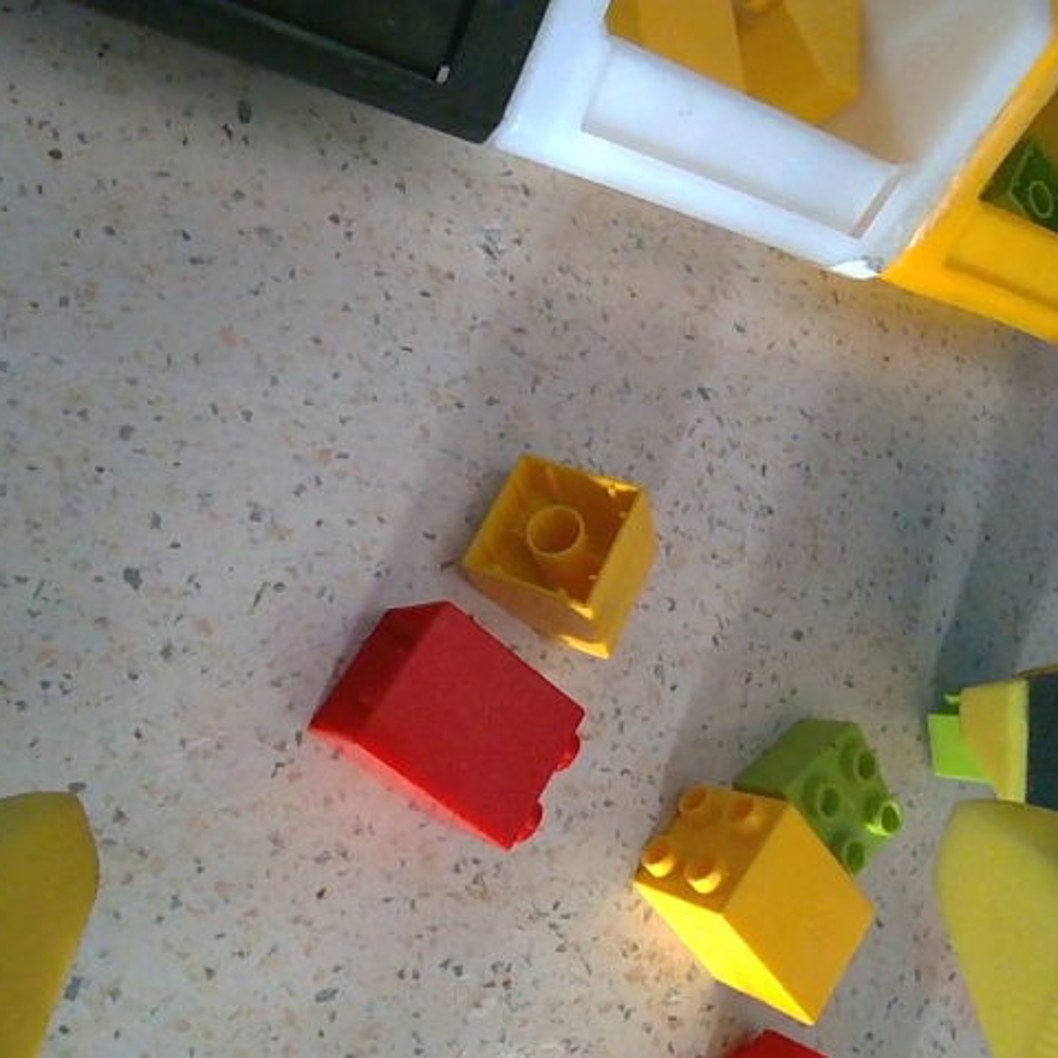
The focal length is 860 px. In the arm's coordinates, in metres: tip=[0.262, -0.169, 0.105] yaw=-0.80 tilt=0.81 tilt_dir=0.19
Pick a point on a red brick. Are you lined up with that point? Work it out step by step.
Red brick: at (448, 721)
Spot straight below the gripper: (282, 764)
Gap right in the image ≈ 0.022 m
Gap up in the image ≈ 0.010 m
Image right, in the arm's axes = (cos(yaw), sin(yaw)) = (cos(-0.80), sin(-0.80)) = (0.697, -0.717)
Image up, in the arm's axes = (-sin(yaw), cos(yaw)) = (0.717, 0.697)
Move = gap right × image right + gap up × image up = 0.022 × (0.697, -0.717) + 0.010 × (0.717, 0.697) = (0.023, -0.009) m
Goal = tip + move = (0.262, -0.169) + (0.023, -0.009) = (0.285, -0.178) m
Length of the move = √(0.023² + (-0.009)²) = 0.025 m
Lined up (within 0.02 m)? 0.025 ≥ 0.02, so no
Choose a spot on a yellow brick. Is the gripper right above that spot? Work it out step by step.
Yellow brick: at (560, 552)
Spot straight below the gripper: (282, 764)
Gap right in the image ≈ 0.056 m
Gap up in the image ≈ 0.046 m
Image right, in the arm's axes = (cos(yaw), sin(yaw)) = (cos(-0.80), sin(-0.80)) = (0.697, -0.717)
Image up, in the arm's axes = (-sin(yaw), cos(yaw)) = (0.717, 0.697)
Move = gap right × image right + gap up × image up = 0.056 × (0.697, -0.717) + 0.046 × (0.717, 0.697) = (0.072, -0.008) m
Goal = tip + move = (0.262, -0.169) + (0.072, -0.008) = (0.334, -0.177) m
Length of the move = √(0.072² + (-0.008)²) = 0.072 m
Lined up (within 0.02 m)? 0.072 ≥ 0.02, so no
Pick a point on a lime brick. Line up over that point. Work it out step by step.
Lime brick: at (827, 790)
Spot straight below the gripper: (282, 764)
Gap right in the image ≈ 0.132 m
Gap up in the image ≈ -0.009 m
Image right, in the arm's axes = (cos(yaw), sin(yaw)) = (cos(-0.80), sin(-0.80)) = (0.697, -0.717)
Image up, in the arm's axes = (-sin(yaw), cos(yaw)) = (0.717, 0.697)
Move = gap right × image right + gap up × image up = 0.132 × (0.697, -0.717) + (-0.009) × (0.717, 0.697) = (0.086, -0.101) m
Goal = tip + move = (0.262, -0.169) + (0.086, -0.101) = (0.348, -0.270) m
Length of the move = √(0.086² + (-0.101)²) = 0.133 m
Lined up before moving (within 0.02 m)? 0.133 ≥ 0.02, so no
